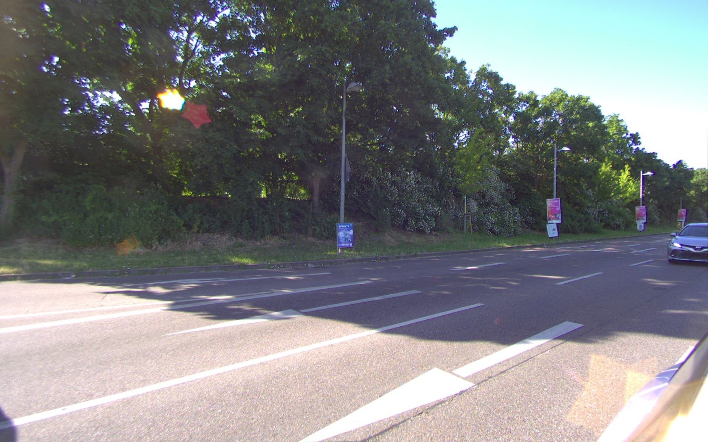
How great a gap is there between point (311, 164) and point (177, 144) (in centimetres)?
538

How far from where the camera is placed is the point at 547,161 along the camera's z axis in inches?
1197

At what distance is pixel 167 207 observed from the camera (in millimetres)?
13146

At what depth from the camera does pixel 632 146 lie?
47.5 m

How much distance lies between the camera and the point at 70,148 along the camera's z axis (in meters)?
14.6

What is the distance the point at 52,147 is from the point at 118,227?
16.3 ft

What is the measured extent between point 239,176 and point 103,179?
17.6ft

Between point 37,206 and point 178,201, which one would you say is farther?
point 178,201

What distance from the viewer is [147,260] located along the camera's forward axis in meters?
10.3

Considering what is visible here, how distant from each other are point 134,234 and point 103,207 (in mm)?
1480

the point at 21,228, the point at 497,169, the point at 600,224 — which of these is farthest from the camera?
the point at 600,224

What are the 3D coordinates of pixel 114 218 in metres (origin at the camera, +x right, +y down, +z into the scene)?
(-7.62, 0.06, 11.88)

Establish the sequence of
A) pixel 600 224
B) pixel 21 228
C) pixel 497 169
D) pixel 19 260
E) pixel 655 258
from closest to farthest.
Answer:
pixel 19 260 < pixel 21 228 < pixel 655 258 < pixel 497 169 < pixel 600 224

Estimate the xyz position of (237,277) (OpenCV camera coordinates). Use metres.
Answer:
(-2.78, 1.46, 9.10)

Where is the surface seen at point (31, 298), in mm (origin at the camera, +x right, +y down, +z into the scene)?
(-5703, 1416, 6574)

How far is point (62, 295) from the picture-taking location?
6922 mm

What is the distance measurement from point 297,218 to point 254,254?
198 inches

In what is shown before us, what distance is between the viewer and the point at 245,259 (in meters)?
11.2

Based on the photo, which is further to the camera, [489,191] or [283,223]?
[489,191]

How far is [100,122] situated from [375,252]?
11.6 m

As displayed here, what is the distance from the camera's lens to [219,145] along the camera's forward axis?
1201 cm

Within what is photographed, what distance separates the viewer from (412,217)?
66.3ft

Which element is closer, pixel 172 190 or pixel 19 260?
pixel 19 260
